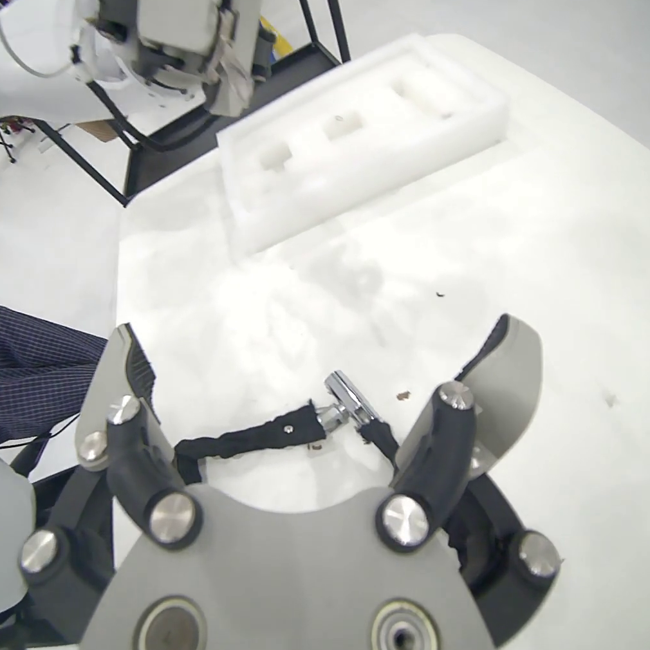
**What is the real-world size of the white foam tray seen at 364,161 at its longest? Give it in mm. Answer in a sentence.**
The object referred to as the white foam tray seen at 364,161 is roughly 310 mm long.

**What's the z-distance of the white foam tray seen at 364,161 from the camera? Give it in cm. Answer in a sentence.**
The depth of the white foam tray seen at 364,161 is 31.4 cm.

